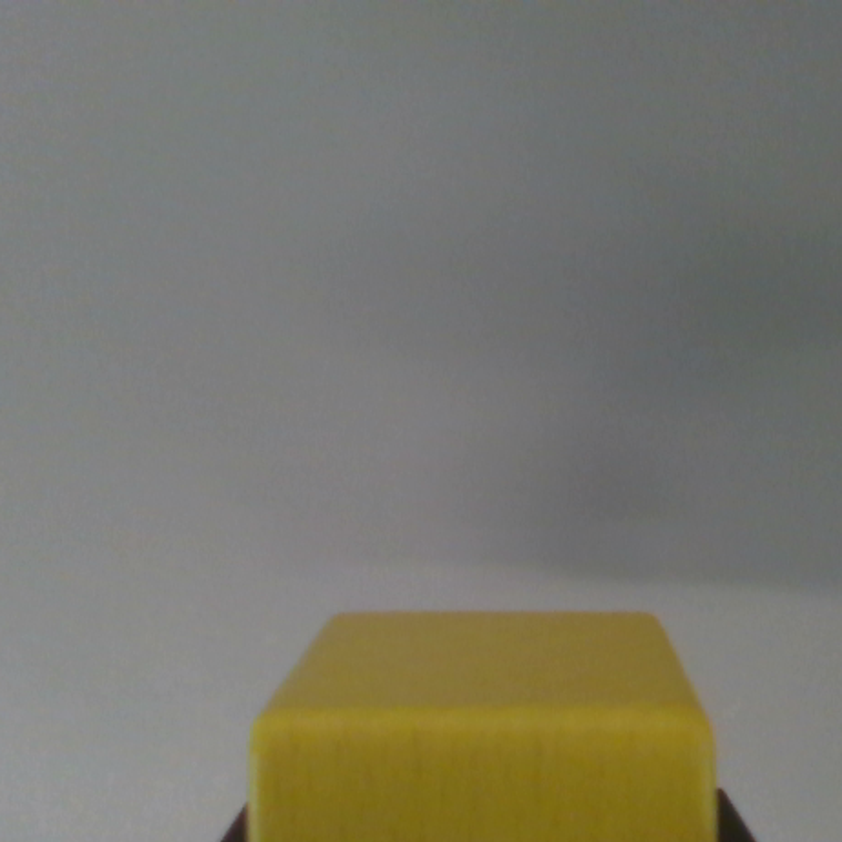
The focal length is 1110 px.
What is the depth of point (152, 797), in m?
0.220
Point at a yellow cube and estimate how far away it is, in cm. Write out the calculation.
Location: (429, 742)
Opposite edges: (252, 743), (711, 743)
Apparent size = 711 − 252 = 459 px
Real size ≈ 4.0 cm
Distance from the camera = focal length × real size / apparent size = 1110 × 4.0 / 459 = 9.7 cm
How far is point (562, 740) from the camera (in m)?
0.098
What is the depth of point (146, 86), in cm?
20.4
